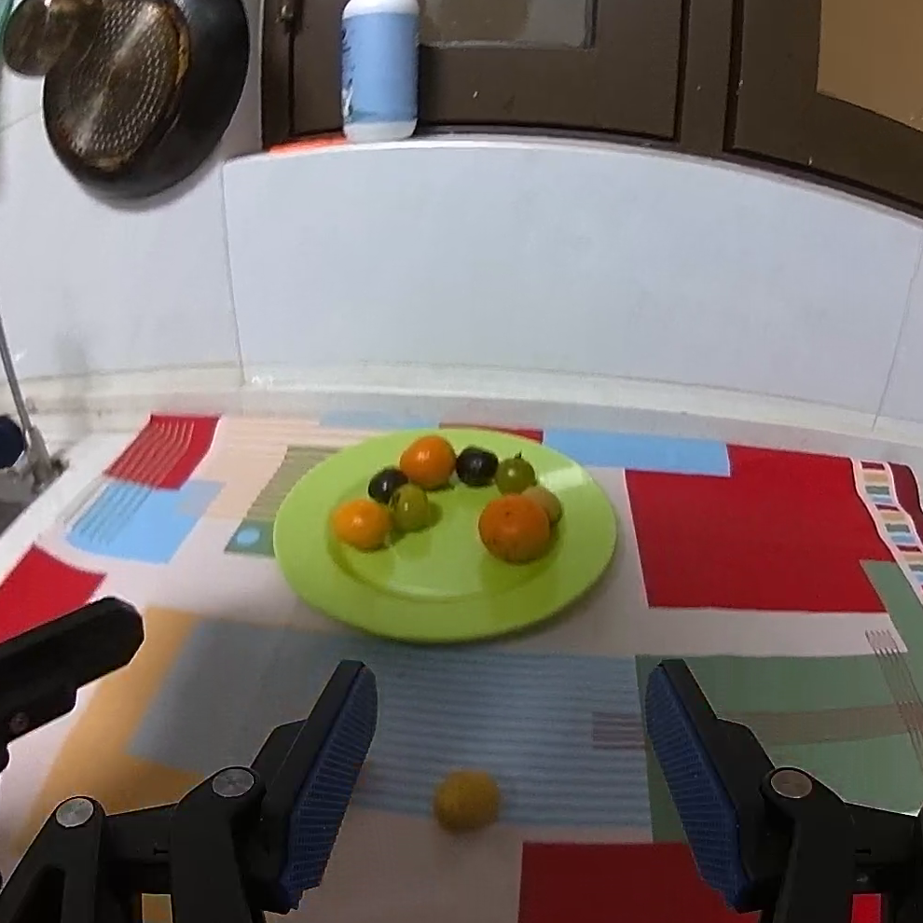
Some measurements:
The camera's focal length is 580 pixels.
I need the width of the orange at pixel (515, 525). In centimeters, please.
around 4.2 centimeters
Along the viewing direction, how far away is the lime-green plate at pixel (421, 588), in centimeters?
around 33.0 centimeters
